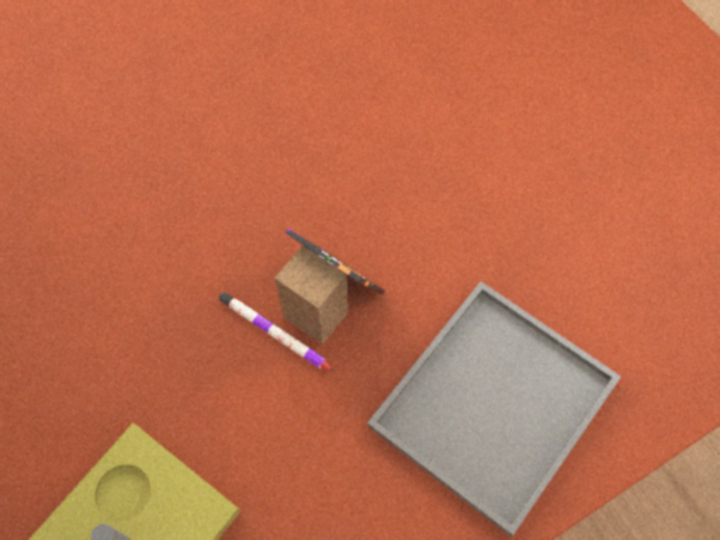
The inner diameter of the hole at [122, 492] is 2 in.
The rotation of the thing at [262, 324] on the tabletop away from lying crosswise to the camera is 35°.
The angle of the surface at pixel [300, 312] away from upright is 0°.
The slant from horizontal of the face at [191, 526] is 0°.
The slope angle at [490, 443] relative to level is 0°.
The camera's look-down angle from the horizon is 64°.
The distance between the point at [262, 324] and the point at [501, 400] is 10 in.
